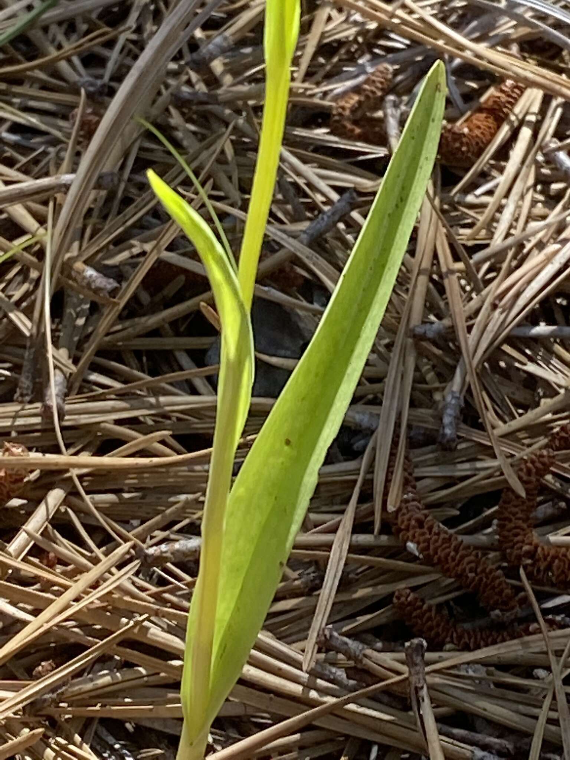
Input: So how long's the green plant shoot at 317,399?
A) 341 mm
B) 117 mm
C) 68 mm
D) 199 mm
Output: B)
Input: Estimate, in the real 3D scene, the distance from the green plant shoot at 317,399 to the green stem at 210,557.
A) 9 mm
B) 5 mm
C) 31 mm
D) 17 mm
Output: C)
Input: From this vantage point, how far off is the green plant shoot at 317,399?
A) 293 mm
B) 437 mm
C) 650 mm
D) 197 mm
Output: D)
